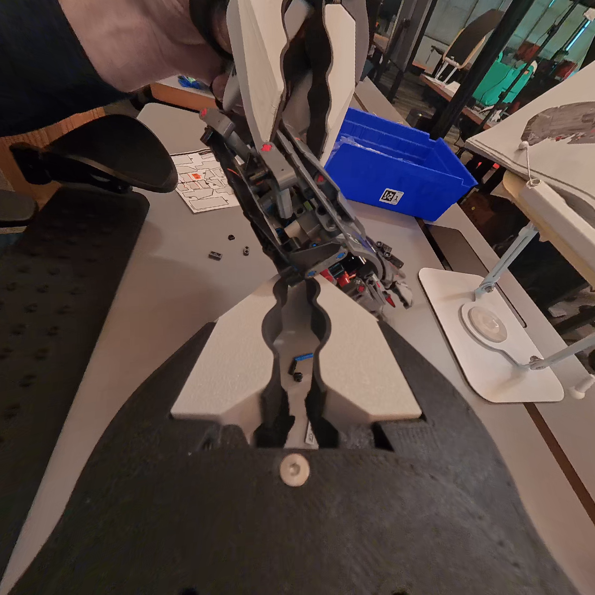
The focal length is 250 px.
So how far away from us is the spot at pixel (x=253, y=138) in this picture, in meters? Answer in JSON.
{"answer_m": 0.117}
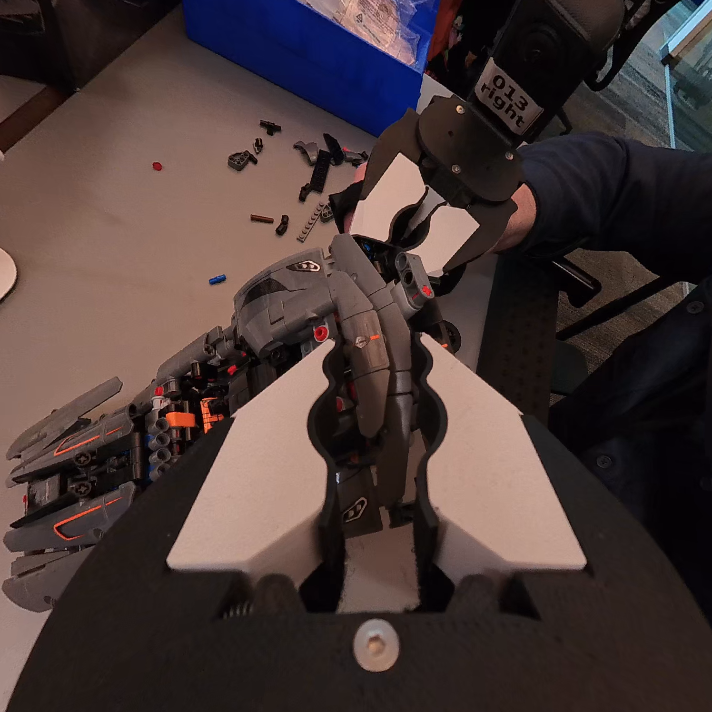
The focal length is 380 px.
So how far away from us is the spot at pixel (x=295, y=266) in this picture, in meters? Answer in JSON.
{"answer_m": 0.176}
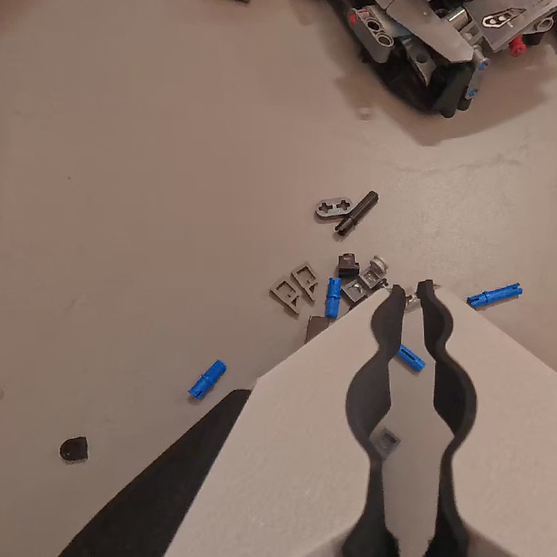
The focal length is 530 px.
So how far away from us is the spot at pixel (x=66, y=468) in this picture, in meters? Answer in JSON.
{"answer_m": 0.206}
